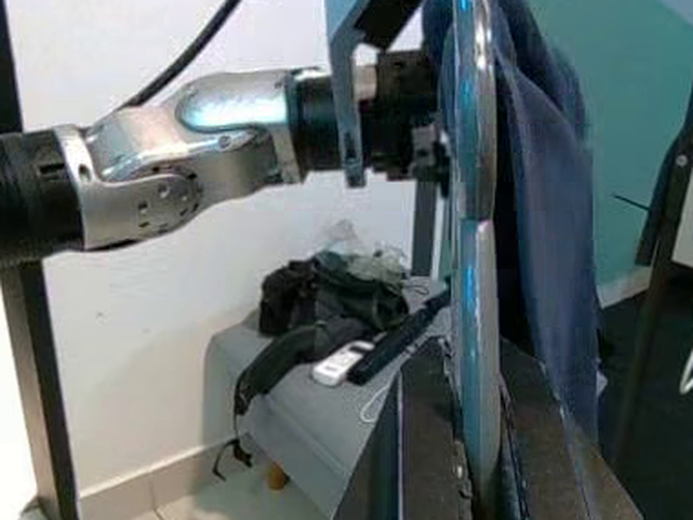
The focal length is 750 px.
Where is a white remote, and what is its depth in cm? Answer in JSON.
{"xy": [333, 368], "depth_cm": 99.4}
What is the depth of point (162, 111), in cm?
33.0
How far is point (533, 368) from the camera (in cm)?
8.9
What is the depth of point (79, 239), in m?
0.32
